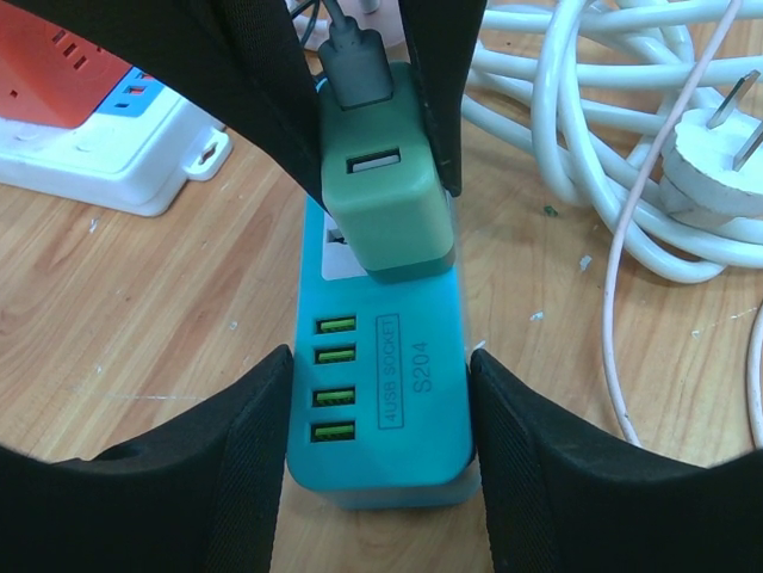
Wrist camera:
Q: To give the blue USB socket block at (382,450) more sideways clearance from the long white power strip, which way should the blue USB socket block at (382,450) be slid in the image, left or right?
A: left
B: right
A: B: right
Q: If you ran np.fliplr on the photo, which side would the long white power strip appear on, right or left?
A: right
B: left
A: A: right
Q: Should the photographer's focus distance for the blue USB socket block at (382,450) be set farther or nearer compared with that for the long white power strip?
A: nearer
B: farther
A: A: nearer
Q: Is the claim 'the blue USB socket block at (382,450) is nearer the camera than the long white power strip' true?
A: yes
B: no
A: A: yes
